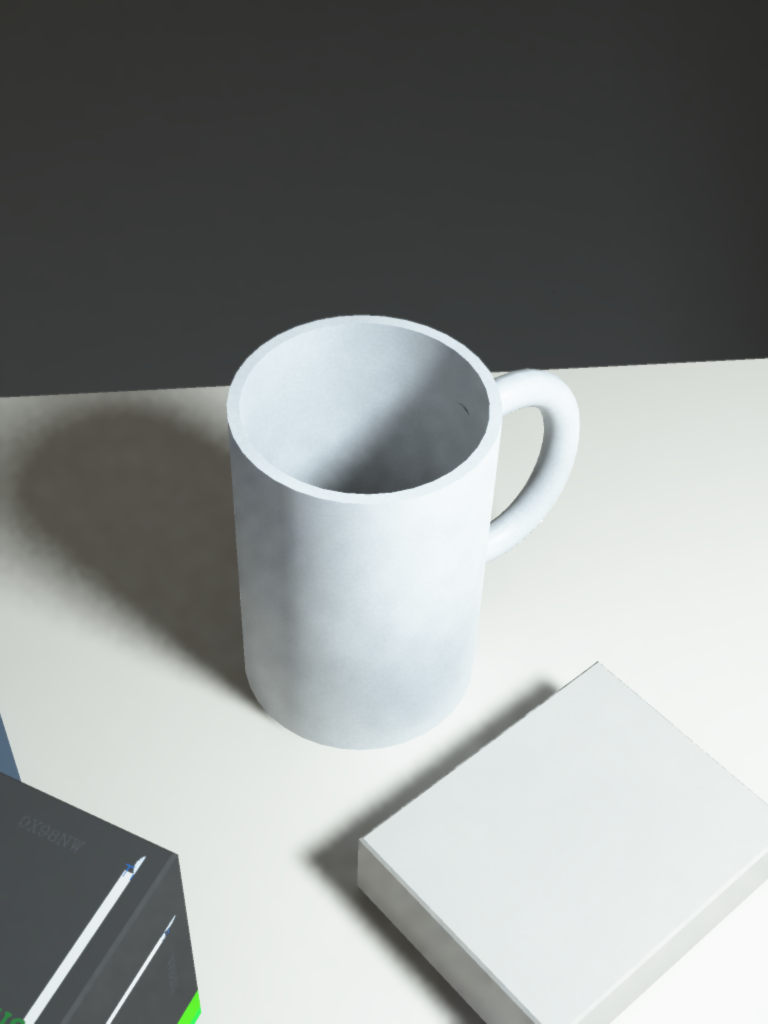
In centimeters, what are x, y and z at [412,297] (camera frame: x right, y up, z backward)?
(3.0, 22.6, -155.7)

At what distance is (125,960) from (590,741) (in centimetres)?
14.0

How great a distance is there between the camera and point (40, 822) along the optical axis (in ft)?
0.979

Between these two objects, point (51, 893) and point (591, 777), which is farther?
point (591, 777)

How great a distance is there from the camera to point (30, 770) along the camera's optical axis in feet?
1.299

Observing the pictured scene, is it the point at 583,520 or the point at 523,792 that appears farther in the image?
the point at 583,520

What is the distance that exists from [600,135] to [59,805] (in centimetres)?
159.5

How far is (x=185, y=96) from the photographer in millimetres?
1811

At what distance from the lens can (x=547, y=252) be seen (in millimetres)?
1616

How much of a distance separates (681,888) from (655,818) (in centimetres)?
1.9

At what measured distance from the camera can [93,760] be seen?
1.308ft

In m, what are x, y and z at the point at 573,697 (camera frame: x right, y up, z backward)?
(0.050, -0.049, -0.388)

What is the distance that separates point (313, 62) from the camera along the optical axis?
1873 mm

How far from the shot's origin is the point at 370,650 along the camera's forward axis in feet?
1.217

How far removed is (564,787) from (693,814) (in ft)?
0.105

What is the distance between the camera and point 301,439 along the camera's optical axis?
39.7 centimetres

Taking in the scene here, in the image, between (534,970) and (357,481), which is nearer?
(534,970)

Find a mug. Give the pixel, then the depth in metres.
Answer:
(384, 564), 0.347 metres
